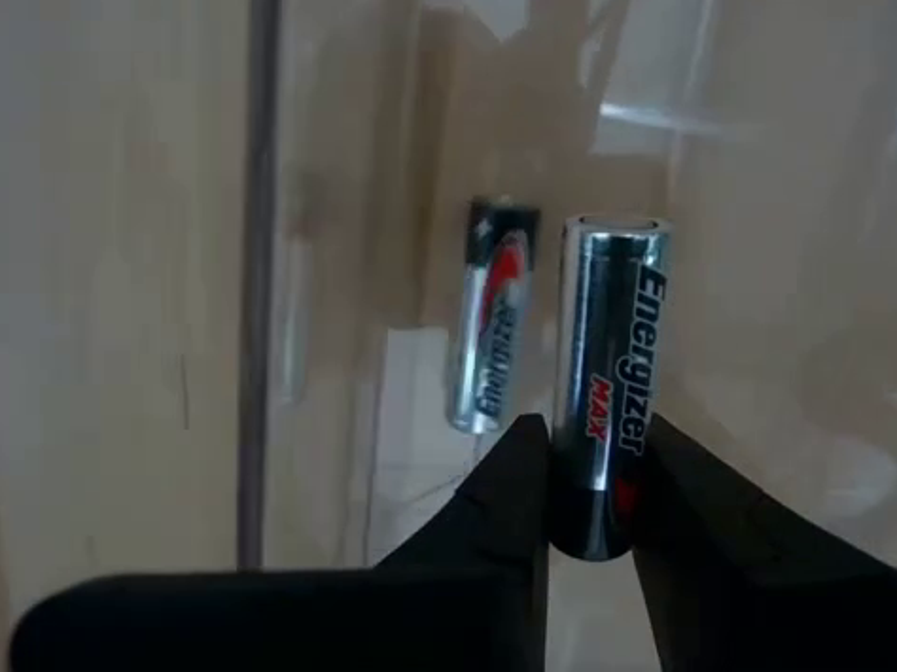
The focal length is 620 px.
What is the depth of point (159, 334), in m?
0.135
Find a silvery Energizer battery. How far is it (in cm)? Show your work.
Location: (500, 233)
Edge pixels: (460, 312), (520, 320)
Apparent span = sqrt((520 - 460)^2 + (320 - 312)^2) = 61 px
Real span ≈ 1.3 cm
Depth = focal length * real span / apparent span = 620 * 1.3 / 61 = 13.2 cm
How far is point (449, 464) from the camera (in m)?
0.157
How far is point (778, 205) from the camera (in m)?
0.150
